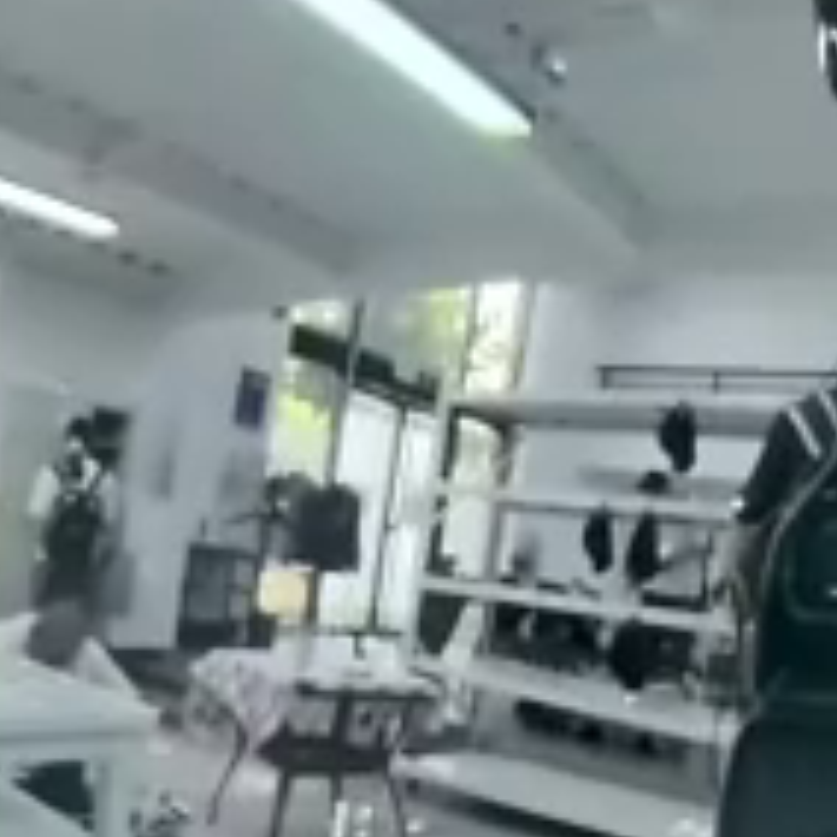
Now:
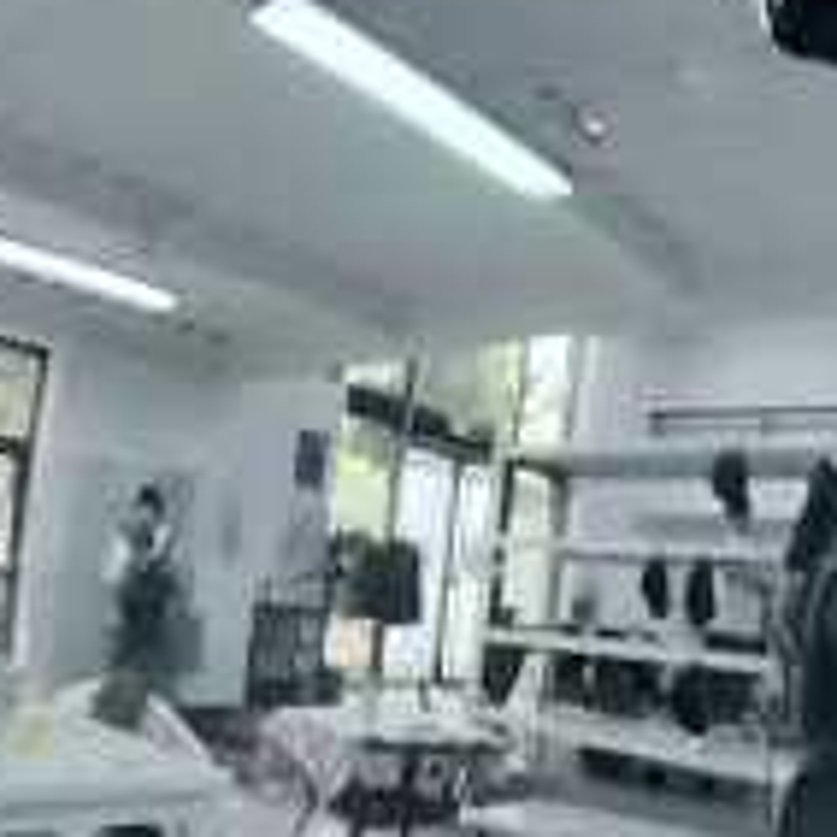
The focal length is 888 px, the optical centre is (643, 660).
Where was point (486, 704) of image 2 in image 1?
[422, 653]
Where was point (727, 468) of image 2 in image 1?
[676, 424]
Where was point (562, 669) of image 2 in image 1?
[500, 620]
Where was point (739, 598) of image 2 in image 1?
[680, 557]
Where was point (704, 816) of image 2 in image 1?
[640, 773]
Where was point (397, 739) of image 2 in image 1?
[330, 686]
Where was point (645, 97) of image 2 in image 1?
[612, 39]
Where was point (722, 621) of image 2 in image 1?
[661, 580]
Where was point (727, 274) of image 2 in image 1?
[685, 226]
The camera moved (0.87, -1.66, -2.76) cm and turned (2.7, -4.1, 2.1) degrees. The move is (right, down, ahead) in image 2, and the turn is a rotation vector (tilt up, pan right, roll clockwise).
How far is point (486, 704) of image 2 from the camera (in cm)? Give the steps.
Same point in image 1: (422, 653)
Lens distortion: small
Without the rotation = (422, 653) rotated by (-2.7, 4.1, -2.1) degrees = (489, 702)
Disparity in x = 489 - 486 = 3 px, too small to triangulate
Depth by eye ≈ 416.3 cm
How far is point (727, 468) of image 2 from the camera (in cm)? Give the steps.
Same point in image 1: (676, 424)
Lens distortion: small
Without the rotation = (676, 424) rotated by (-2.7, 4.1, -2.1) degrees = (731, 465)
Disparity in x = 731 - 727 = 4 px, too small to triangulate
Depth by eye ≈ 329.9 cm
